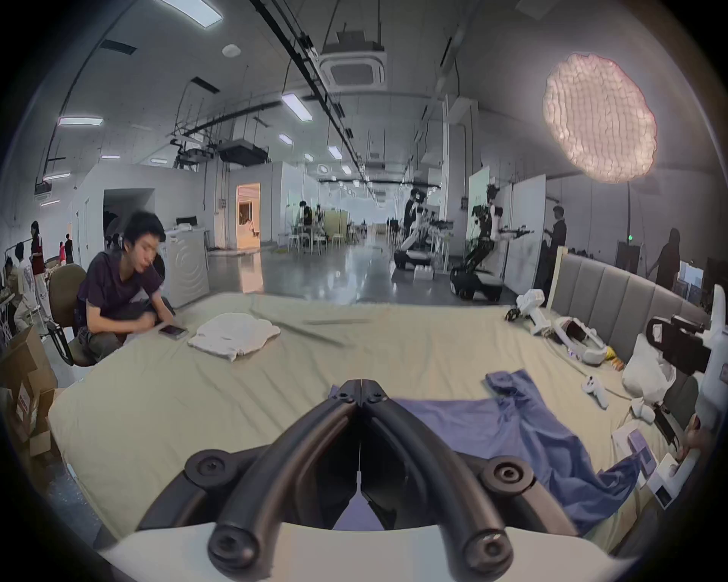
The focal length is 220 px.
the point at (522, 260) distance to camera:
2.52 m.
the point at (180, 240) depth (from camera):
1.64 m.
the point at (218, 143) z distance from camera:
4.43 m.
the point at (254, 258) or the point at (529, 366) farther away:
The point at (254, 258).
